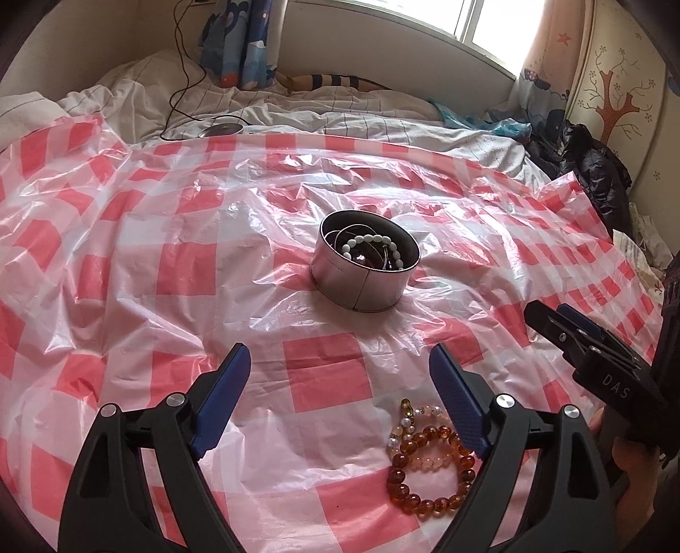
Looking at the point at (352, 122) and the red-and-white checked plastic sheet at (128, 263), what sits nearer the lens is the red-and-white checked plastic sheet at (128, 263).
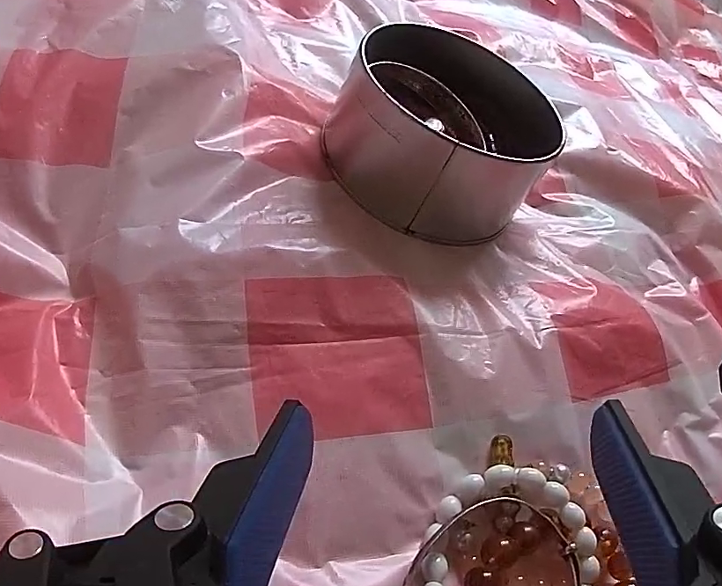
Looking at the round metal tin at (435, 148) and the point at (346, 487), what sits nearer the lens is the point at (346, 487).
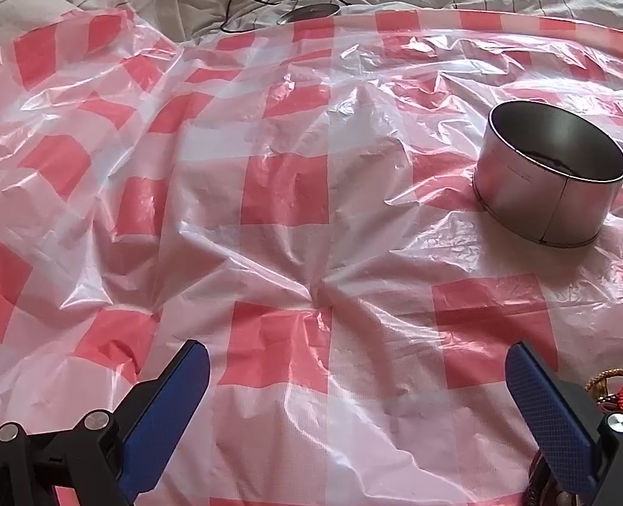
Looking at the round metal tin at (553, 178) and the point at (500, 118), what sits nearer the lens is the round metal tin at (553, 178).
